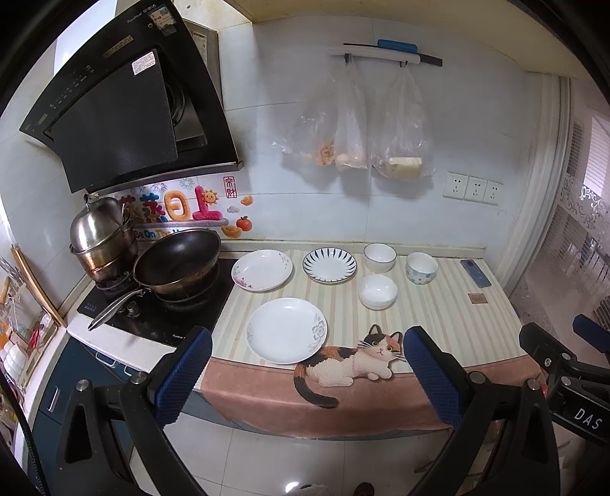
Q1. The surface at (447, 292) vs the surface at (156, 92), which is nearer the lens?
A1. the surface at (156, 92)

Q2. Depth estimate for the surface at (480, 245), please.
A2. 781 millimetres

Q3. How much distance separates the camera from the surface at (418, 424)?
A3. 463 millimetres

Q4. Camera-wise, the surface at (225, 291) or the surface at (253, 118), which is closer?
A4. the surface at (253, 118)

